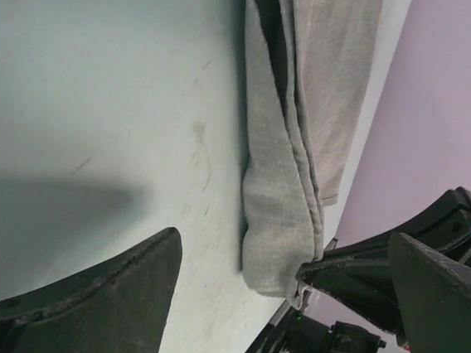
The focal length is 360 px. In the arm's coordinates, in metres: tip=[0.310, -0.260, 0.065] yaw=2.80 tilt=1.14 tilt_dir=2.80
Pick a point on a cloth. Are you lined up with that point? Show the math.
Cloth: pixel (289, 31)
Going straight down, the gripper lands at: (171, 197)
Offset right in the picture: about 0.082 m
Offset up in the picture: about 0.046 m
Picture right, in the arm's axes = (cos(yaw), sin(yaw)) = (cos(2.80), sin(2.80)) = (-0.942, 0.335)
Picture up, in the arm's axes = (-sin(yaw), cos(yaw)) = (-0.335, -0.942)
Move = offset right * picture right + offset up * picture up = 0.082 * (-0.942, 0.335) + 0.046 * (-0.335, -0.942) = (-0.093, -0.016) m
Target = tip + move = (0.310, -0.260) + (-0.093, -0.016) = (0.217, -0.276) m
Length of the move = sqrt((-0.093)^2 + (-0.016)^2) = 0.094 m
Lined up (within 0.02 m)? 0.094 >= 0.02, so no
